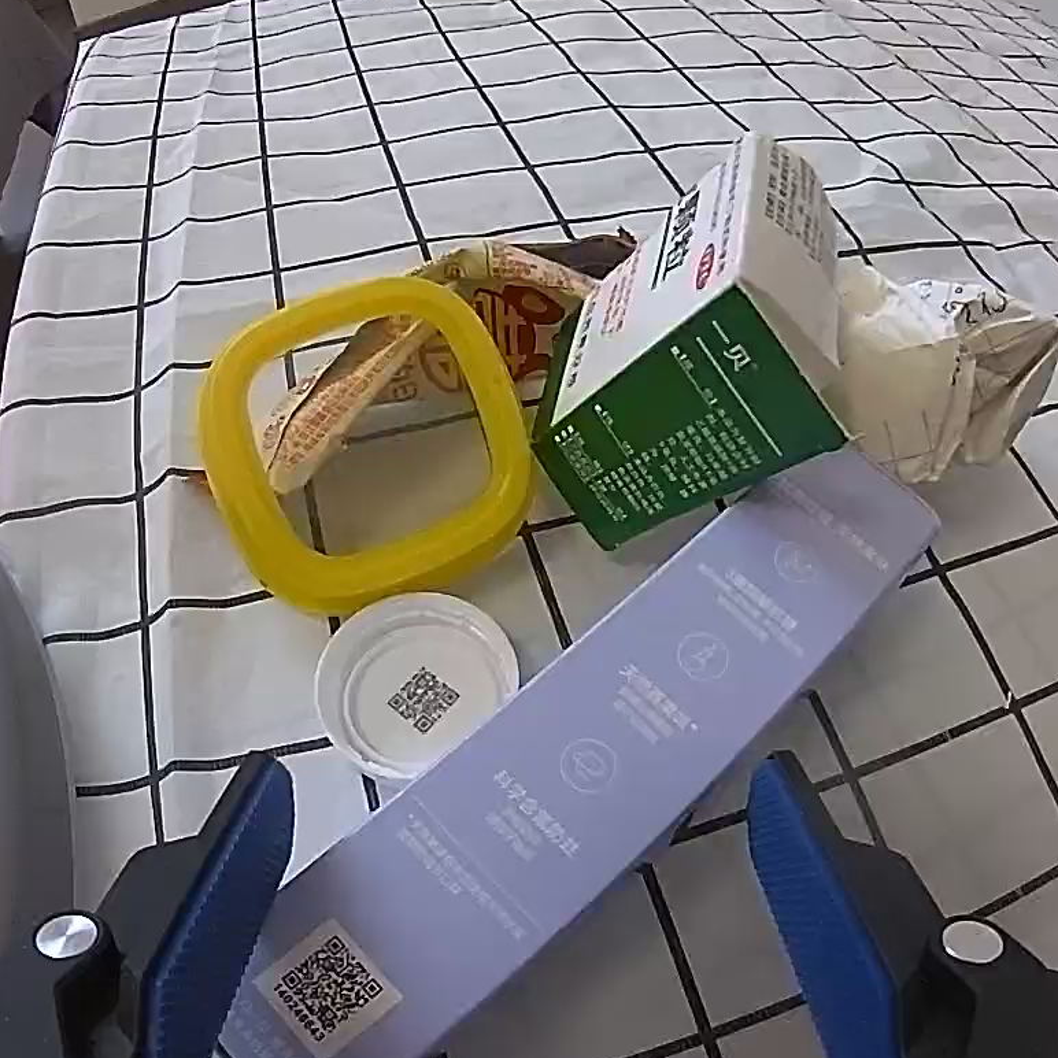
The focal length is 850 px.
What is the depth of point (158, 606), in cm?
18.3
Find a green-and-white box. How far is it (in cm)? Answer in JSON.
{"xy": [687, 385], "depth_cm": 13.4}
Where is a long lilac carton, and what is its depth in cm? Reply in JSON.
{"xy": [413, 918], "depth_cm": 10.7}
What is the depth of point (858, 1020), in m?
0.072
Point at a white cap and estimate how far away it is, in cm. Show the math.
Position in the image: (413, 670)
Edge pixels: (332, 739), (483, 614)
Apparent span = √((483 - 332)² + (739 - 614)²) = 196 px
True span ≈ 4.0 cm
Distance = focal length × true span / apparent span = 850 × 4.0 / 196 = 17.3 cm
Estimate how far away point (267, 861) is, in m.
0.104
